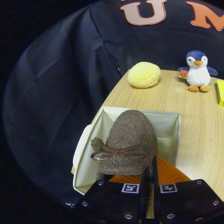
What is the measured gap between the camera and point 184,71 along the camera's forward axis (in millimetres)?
350

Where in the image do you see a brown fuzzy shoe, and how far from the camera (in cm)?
(129, 140), 13.7 cm

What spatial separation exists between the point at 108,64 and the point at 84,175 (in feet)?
2.975

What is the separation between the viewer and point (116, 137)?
0.148 meters

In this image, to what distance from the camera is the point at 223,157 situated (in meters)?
0.145

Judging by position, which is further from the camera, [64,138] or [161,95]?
[64,138]

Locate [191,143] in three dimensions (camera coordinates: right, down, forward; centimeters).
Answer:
(25.1, 12.0, 24.4)

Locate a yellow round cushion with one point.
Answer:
(144, 74)

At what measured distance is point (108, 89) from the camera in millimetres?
1030

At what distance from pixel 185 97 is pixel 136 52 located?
57.7 centimetres

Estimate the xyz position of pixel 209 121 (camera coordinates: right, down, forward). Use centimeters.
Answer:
(35.1, 3.8, 24.5)

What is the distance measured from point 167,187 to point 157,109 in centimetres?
37.3

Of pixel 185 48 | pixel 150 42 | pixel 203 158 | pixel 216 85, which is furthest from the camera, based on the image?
pixel 150 42

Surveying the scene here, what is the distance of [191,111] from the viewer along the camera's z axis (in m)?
0.308

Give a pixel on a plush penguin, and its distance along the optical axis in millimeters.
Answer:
(198,72), 290 millimeters

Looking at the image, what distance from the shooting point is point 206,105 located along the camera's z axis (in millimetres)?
284

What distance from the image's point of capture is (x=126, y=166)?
10.1cm

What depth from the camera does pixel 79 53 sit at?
0.653 meters

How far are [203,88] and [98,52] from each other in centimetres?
80.7

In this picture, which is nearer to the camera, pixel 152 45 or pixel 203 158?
pixel 203 158

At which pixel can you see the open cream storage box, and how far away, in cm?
(169,123), 20.8 cm

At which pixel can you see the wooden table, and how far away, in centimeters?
(221, 146), 17.3 centimeters
